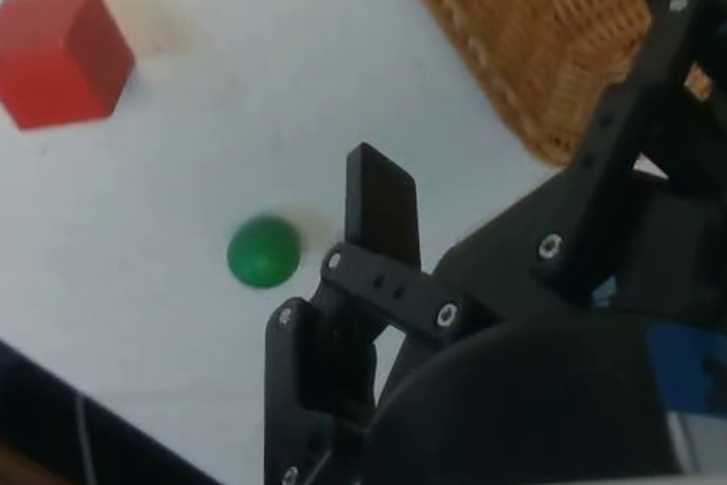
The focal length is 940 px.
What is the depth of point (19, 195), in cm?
58.3
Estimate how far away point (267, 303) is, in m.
0.649
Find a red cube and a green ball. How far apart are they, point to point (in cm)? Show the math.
Red cube: pixel (53, 55), depth ≈ 43.6 cm
Green ball: pixel (263, 251), depth ≈ 55.8 cm
Difference across the image ≈ 12.6 cm
Depth difference = 55.8 - 43.6 = 12.2 cm
Straight-line distance = sqrt(difference across the image^2 + depth difference^2) = sqrt(12.6^2 + 12.2^2) = 17.5 cm
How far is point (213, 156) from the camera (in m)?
0.547
